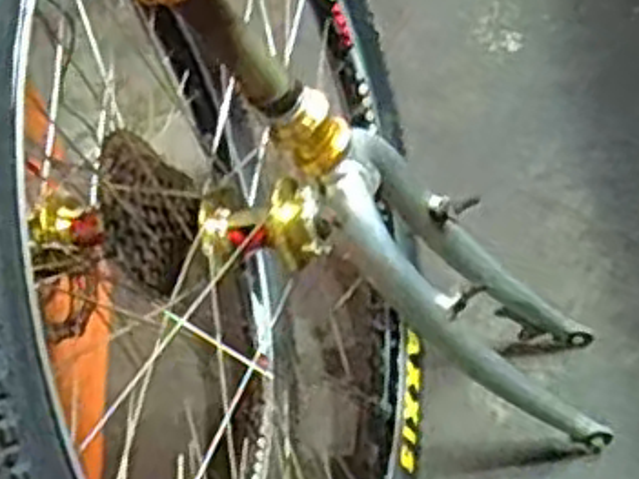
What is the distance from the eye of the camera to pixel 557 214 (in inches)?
43.32

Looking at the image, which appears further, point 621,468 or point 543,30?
point 543,30

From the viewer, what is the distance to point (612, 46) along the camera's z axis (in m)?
1.245

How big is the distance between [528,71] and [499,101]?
0.067m

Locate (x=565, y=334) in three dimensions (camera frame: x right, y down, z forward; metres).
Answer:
(0.235, 0.090, 0.985)

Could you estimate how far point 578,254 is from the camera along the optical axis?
1068 mm

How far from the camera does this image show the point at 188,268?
0.693m

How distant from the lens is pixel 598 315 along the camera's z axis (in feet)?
3.344

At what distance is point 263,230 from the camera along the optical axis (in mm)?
689

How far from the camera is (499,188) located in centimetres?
111.3

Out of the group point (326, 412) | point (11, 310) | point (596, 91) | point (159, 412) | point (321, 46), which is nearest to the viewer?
point (11, 310)

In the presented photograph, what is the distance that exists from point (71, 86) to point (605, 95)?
2.139 feet

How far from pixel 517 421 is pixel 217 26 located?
1.708ft

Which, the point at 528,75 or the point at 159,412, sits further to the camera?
the point at 528,75

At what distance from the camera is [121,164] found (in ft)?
2.257

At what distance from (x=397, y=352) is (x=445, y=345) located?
0.158 meters

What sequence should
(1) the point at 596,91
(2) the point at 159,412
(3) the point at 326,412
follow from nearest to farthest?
(2) the point at 159,412 < (3) the point at 326,412 < (1) the point at 596,91

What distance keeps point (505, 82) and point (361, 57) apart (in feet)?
1.071

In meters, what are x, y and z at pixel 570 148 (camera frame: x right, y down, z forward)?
(0.283, -0.103, 1.153)

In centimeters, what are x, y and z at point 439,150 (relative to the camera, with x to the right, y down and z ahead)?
(13.3, -9.9, 113.1)

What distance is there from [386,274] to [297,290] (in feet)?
1.054

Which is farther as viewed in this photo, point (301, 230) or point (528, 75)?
point (528, 75)

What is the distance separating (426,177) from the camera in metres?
1.111
